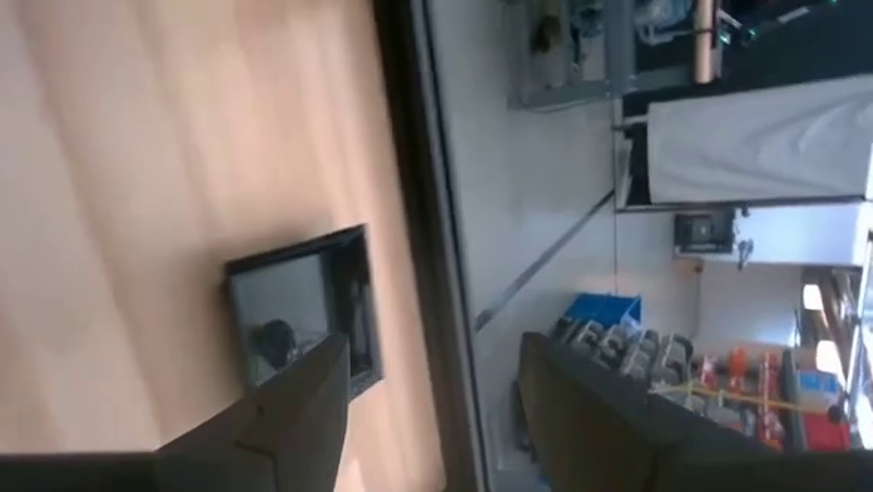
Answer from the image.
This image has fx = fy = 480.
### Check: the square plate at (300,302) lies to the left of the end effector?
yes

